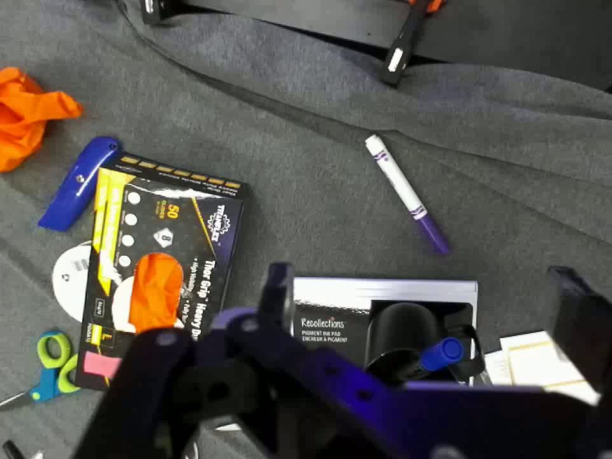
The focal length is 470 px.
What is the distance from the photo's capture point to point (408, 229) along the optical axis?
1.531 ft

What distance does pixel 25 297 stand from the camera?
0.590 m

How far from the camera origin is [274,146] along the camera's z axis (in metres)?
0.477

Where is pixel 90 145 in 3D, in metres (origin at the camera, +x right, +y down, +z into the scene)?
(-0.226, -0.089, 0.510)

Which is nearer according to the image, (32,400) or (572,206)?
(572,206)

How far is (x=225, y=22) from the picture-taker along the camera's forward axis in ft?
1.435

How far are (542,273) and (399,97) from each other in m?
0.223

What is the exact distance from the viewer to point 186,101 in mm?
486

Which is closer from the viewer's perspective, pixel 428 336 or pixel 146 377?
pixel 146 377

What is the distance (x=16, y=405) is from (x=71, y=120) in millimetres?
386

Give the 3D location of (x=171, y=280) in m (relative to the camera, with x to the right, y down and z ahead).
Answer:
(-0.130, 0.050, 0.464)

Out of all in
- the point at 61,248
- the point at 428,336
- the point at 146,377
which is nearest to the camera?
the point at 146,377

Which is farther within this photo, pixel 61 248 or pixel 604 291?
pixel 61 248

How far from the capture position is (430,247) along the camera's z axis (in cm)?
46.6

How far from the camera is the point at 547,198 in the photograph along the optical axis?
424 millimetres

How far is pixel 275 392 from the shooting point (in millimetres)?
99

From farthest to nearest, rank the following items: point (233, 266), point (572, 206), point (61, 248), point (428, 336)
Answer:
point (61, 248) > point (233, 266) > point (572, 206) > point (428, 336)

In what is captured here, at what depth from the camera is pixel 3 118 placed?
49.9 centimetres

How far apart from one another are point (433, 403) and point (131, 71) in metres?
0.491

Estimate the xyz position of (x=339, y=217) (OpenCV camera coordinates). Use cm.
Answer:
(3.5, -1.3, 48.0)

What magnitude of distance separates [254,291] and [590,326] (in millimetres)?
423

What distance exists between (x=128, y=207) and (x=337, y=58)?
0.235 meters

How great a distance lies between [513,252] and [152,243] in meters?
0.350
